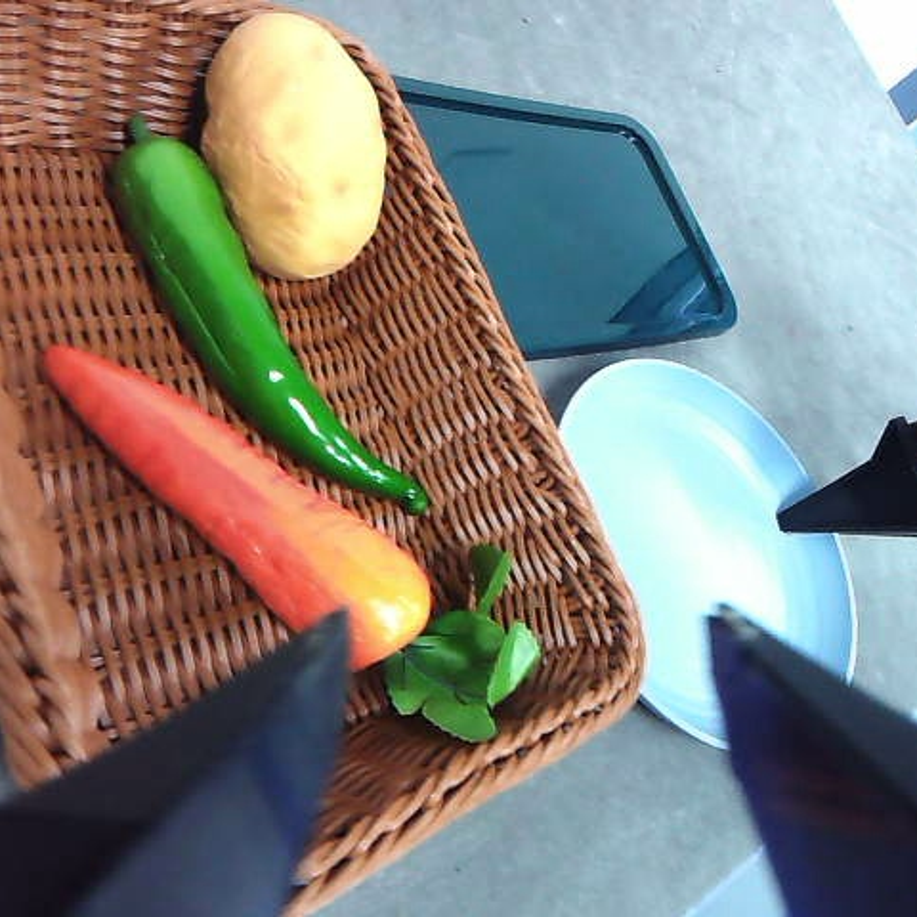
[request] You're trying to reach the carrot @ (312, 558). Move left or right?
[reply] left
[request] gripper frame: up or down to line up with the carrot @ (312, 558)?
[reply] down
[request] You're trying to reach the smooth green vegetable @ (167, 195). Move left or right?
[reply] left
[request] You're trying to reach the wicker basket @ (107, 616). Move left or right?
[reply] left
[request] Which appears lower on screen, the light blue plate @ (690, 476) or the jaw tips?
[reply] the jaw tips
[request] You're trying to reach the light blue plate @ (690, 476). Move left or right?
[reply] right
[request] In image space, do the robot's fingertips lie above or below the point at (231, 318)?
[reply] below
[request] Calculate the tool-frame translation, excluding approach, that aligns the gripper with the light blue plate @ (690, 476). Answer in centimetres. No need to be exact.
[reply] right 8, down 10
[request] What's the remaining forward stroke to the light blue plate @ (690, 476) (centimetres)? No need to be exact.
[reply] 32
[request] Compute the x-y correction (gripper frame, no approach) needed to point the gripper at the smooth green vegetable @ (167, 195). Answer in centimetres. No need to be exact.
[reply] left 12, up 5
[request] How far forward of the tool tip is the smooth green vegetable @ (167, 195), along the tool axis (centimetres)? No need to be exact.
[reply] 19
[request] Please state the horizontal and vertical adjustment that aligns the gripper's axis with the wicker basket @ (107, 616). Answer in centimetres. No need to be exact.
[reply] left 12, down 6
